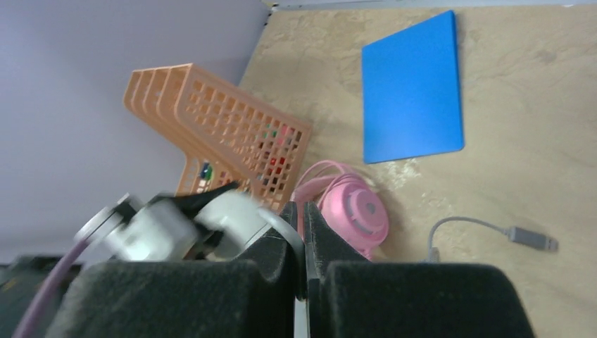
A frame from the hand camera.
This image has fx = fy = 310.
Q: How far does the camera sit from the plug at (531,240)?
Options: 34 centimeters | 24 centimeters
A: 34 centimeters
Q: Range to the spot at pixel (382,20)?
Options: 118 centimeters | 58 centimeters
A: 58 centimeters
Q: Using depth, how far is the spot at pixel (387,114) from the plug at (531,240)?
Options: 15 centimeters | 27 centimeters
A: 27 centimeters
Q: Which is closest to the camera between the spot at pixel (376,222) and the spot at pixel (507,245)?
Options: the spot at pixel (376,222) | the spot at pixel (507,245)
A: the spot at pixel (507,245)
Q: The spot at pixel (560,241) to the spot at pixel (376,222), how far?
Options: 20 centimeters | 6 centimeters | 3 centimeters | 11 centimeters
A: 20 centimeters
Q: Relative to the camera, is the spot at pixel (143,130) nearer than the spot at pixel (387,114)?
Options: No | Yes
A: No
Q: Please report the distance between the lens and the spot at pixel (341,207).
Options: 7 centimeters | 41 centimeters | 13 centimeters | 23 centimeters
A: 41 centimeters
